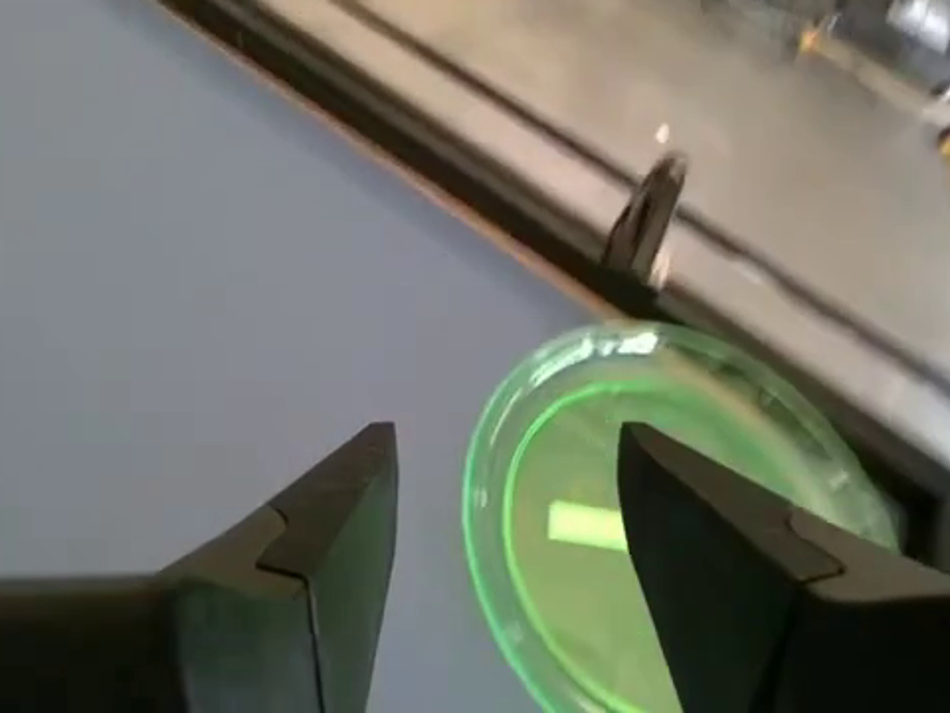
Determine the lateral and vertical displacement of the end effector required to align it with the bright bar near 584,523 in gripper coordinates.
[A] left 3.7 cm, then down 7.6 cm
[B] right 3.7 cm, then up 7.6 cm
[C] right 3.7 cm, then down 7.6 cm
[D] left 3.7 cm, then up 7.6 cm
[C] right 3.7 cm, then down 7.6 cm
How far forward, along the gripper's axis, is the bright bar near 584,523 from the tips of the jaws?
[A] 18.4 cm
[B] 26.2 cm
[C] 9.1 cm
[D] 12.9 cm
[C] 9.1 cm
